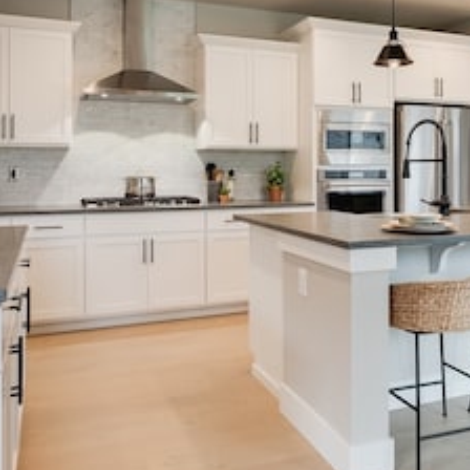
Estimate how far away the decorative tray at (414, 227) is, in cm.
244.1
